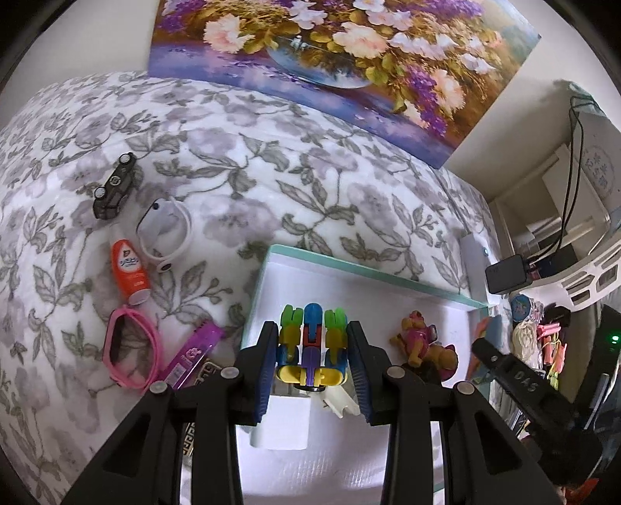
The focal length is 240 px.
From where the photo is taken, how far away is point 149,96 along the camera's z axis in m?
0.24

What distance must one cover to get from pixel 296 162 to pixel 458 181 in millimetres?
375

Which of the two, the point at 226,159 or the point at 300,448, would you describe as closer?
the point at 300,448

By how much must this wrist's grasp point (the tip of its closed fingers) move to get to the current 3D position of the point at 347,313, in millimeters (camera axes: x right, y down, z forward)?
(36, 8, 83)

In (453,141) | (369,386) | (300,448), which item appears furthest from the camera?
(453,141)

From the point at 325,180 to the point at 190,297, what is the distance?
0.20m

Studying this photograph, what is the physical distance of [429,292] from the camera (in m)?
0.23

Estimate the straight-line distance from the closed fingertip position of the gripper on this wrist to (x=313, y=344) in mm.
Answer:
22

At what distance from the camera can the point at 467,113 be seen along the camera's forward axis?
10.80 inches

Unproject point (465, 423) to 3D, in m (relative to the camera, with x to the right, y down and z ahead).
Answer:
(0.047, 0.047, 0.048)

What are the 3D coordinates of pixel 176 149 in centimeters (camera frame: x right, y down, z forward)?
(-15.2, -13.4, 21.8)

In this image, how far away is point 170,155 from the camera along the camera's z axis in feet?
0.70

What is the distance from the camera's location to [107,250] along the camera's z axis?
0.16m

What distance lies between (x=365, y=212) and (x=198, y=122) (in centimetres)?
24.4

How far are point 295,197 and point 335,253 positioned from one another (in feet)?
0.24

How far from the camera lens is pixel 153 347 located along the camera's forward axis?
0.458ft

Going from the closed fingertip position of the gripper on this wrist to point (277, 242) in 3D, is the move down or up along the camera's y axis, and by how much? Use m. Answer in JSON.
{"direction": "up", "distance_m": 0.057}

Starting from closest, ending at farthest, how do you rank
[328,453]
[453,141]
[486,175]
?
[328,453]
[453,141]
[486,175]

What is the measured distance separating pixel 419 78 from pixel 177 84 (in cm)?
39.1

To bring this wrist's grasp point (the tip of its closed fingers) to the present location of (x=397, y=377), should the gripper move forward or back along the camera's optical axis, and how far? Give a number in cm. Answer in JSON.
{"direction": "back", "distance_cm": 5.8}

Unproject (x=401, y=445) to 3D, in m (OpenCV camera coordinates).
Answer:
(0.024, 0.047, 0.046)

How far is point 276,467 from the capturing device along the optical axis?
5.57 inches

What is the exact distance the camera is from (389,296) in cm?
23.6

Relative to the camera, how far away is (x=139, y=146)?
196mm

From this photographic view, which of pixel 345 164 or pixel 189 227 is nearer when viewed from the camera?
pixel 189 227

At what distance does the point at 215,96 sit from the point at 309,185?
0.22 meters

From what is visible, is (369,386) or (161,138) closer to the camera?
(369,386)
